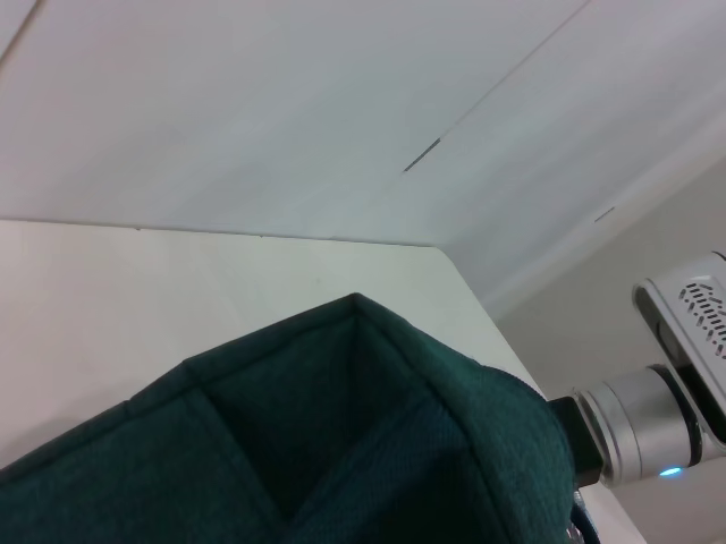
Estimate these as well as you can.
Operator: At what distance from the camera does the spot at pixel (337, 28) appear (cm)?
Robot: I'd estimate 39.5 centimeters.
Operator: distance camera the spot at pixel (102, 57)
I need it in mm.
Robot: Looks like 328 millimeters.
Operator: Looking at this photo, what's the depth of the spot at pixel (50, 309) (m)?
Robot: It's 0.380 meters away.
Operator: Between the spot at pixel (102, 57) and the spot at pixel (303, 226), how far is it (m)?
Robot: About 0.293 meters apart.
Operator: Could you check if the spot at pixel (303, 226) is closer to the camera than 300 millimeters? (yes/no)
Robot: no
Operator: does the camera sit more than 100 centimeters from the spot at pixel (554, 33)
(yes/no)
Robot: no
